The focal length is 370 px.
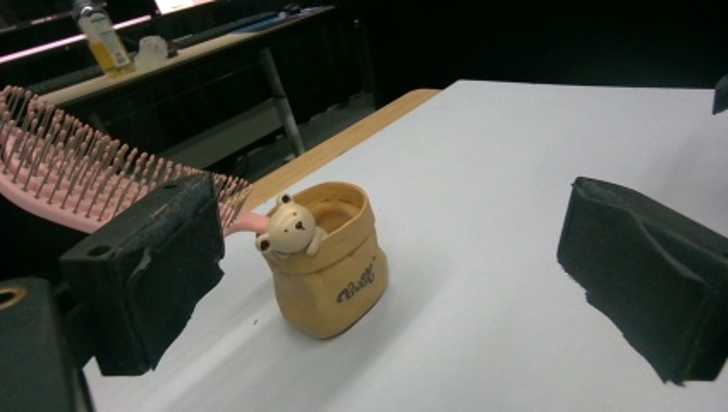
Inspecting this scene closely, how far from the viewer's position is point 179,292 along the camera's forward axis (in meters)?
0.077

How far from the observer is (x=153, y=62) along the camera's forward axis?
1093 mm

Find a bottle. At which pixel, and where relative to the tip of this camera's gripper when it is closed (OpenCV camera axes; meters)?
(105, 38), offset (-0.719, -0.459, 0.914)

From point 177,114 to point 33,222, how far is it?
26.05 inches

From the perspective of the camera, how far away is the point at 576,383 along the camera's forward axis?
195 millimetres

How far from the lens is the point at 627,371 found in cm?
19.5

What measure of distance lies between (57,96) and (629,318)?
4.255 ft

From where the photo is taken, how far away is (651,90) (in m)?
0.445

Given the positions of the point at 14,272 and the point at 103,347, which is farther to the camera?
the point at 14,272

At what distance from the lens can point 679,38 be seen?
2.608ft

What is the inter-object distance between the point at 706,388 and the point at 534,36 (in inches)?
43.04

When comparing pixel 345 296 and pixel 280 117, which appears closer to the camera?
pixel 345 296

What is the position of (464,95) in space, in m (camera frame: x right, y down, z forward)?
(0.154, -0.171, 0.573)

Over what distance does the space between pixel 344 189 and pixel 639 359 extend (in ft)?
0.655

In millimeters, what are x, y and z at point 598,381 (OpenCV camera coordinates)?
(123, 92, 194)

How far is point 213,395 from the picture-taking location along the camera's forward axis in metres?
0.236

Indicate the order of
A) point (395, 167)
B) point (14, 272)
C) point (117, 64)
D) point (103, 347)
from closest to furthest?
point (103, 347), point (395, 167), point (117, 64), point (14, 272)

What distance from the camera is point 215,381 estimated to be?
245 mm
